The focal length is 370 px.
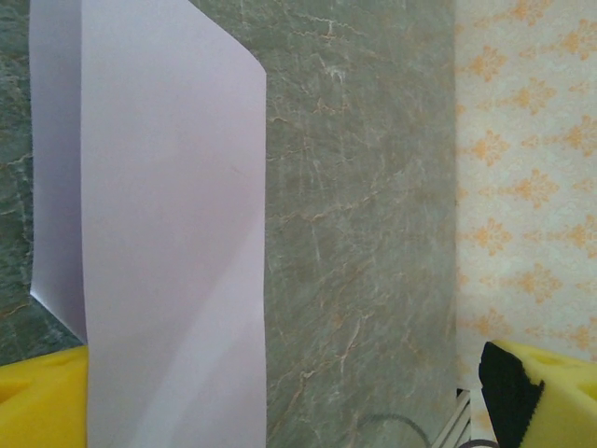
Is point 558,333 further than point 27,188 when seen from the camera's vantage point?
Yes

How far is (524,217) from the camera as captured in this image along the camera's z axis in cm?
55.2

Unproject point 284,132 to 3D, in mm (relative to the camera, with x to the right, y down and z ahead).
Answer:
(-5, -50, 197)

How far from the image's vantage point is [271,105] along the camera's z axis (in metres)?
0.188

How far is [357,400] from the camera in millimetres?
261

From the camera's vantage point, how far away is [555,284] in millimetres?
524

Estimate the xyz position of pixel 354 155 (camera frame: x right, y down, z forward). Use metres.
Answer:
(0.044, -0.050, 0.264)

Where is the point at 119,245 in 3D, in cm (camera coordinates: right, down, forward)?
(-5.1, 0.6, 10.7)

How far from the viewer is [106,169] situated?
10.5 cm

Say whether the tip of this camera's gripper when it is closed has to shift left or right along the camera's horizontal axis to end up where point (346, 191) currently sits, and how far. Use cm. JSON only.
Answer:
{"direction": "right", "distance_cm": 3.5}

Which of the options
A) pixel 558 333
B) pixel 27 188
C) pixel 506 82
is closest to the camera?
pixel 27 188

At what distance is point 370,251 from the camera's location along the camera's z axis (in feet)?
0.932

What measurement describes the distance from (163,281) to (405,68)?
1.086 ft

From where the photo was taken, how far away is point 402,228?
1.124ft

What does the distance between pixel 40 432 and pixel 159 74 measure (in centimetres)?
10.3

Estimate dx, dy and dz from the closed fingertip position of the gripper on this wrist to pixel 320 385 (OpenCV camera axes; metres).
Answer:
(0.015, 0.063, 0.128)

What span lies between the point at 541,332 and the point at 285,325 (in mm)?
506

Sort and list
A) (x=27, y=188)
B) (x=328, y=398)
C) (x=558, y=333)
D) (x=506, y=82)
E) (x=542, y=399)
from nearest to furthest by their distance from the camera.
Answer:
(x=542, y=399)
(x=27, y=188)
(x=328, y=398)
(x=558, y=333)
(x=506, y=82)

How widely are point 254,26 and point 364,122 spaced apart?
125mm

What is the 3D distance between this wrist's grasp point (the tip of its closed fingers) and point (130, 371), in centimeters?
5.3

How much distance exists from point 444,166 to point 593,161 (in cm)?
22.5

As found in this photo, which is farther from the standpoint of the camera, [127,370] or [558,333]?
[558,333]

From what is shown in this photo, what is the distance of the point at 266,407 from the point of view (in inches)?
7.04

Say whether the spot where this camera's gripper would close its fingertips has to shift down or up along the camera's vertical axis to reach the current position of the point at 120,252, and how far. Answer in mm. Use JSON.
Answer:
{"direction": "up", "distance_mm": 27}

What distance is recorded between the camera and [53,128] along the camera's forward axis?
0.336 feet

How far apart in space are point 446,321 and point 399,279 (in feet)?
0.612

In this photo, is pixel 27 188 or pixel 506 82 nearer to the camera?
pixel 27 188
